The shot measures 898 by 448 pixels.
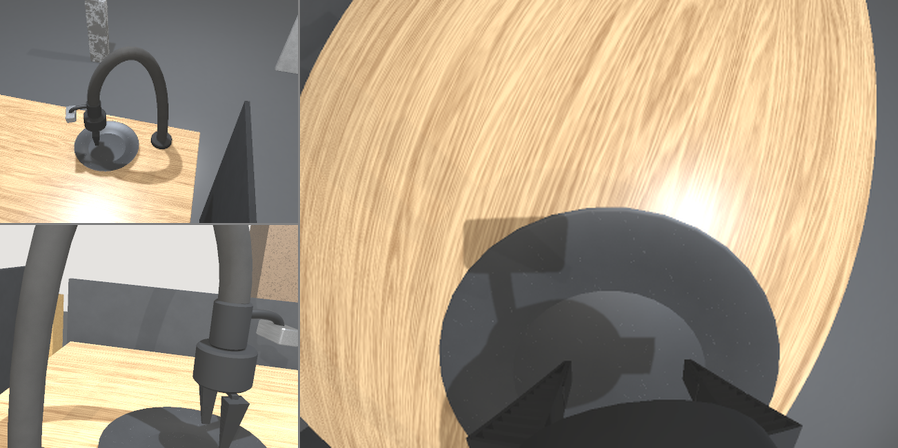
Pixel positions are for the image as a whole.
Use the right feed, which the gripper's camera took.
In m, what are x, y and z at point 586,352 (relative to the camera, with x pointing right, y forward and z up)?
(-0.010, 0.190, -0.092)

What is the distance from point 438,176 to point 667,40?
214mm

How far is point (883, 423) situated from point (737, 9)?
261.7cm

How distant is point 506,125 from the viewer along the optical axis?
0.656ft

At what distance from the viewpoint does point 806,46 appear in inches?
7.54

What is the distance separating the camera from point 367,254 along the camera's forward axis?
204mm

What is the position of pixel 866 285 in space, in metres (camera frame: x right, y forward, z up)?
(1.346, 0.946, -0.261)

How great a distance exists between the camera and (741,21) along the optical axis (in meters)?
0.20

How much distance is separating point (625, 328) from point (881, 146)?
5.813 feet

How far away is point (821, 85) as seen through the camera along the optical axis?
19.0 centimetres

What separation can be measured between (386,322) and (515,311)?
0.14 meters

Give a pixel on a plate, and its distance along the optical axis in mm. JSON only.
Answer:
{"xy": [604, 316], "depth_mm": 190}

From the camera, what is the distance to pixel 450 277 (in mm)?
199

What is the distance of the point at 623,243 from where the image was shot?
0.586 feet

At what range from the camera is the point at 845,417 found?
36.36 inches
